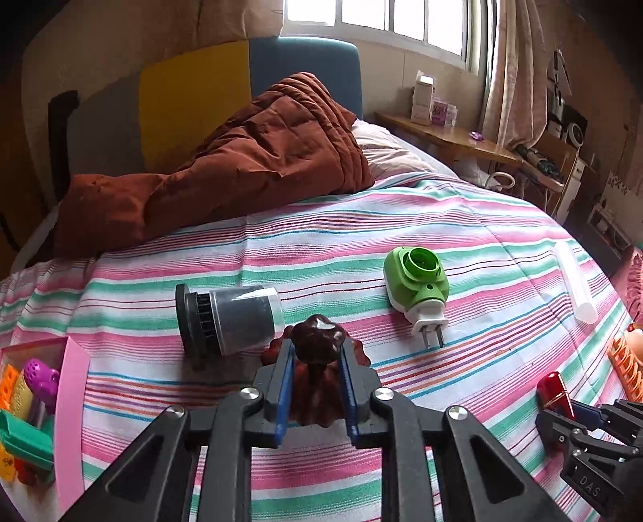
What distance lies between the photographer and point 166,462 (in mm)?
41

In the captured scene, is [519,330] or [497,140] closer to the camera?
[519,330]

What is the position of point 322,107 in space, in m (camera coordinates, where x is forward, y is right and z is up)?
(0.343, 0.012, 0.293)

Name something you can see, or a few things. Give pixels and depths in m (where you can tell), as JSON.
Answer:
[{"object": "brown quilt", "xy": [241, 161], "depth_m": 0.262}, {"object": "brown fluted lid", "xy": [318, 357], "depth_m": 0.102}, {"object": "pink box", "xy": [68, 402]}, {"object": "striped bedspread", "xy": [362, 241], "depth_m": 0.252}]

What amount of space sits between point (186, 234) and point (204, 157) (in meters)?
0.100

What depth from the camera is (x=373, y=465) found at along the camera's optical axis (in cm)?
11.2

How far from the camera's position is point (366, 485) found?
0.102m

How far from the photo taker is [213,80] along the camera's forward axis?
51.6 cm

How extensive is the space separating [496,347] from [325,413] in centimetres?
15.8

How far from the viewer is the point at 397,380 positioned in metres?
0.152

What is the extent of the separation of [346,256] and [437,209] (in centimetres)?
17.6

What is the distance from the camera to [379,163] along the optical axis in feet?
1.318

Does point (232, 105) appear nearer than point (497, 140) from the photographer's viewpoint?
Yes

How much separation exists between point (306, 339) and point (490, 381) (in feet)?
0.504

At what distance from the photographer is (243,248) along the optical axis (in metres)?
0.241

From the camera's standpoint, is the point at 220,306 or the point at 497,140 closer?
the point at 220,306

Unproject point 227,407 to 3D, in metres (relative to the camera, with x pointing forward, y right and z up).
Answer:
(0.066, -0.028, -0.040)

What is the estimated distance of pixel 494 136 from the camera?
38.17 inches
